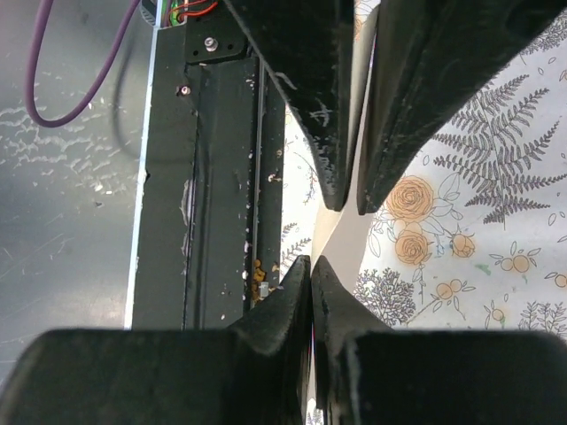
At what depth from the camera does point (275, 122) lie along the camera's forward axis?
37.7 centimetres

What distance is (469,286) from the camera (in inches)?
11.32

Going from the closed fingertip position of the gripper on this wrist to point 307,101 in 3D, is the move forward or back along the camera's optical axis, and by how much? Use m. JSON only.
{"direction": "back", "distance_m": 0.075}

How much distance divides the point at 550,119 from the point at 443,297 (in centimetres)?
16.5

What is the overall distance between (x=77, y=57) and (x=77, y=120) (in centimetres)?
8.3

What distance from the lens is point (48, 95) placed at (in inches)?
19.00

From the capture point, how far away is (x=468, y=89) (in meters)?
0.066

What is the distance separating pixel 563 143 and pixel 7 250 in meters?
0.570

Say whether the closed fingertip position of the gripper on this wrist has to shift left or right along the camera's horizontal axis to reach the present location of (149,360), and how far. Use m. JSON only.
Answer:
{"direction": "left", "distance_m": 0.022}

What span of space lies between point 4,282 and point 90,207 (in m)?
0.137

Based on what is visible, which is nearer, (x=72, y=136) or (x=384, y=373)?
(x=384, y=373)

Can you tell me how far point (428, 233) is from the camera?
1.002ft

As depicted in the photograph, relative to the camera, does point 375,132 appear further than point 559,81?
No

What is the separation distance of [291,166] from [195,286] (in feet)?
0.478

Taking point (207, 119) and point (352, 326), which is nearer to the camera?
point (352, 326)

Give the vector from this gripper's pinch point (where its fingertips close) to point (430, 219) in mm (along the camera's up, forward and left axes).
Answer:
(15, 158, -110)

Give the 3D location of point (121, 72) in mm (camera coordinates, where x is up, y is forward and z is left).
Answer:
(159, 449, 182)

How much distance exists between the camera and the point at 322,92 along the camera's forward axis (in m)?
0.071

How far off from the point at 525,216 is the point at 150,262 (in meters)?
0.340

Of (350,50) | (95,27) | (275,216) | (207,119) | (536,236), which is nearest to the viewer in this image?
(350,50)

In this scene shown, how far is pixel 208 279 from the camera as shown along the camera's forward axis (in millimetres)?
365

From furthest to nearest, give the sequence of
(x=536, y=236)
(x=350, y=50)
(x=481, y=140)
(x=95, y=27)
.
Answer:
(x=95, y=27) → (x=481, y=140) → (x=536, y=236) → (x=350, y=50)

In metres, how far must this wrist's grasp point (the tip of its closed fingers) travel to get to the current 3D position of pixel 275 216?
0.217

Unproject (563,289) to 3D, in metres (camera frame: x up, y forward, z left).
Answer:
(-0.057, 0.264, -0.207)

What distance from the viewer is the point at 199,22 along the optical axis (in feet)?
1.367

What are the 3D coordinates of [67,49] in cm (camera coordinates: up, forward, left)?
(19.9, 48.7, 26.2)

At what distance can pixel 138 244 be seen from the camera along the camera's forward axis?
0.398m
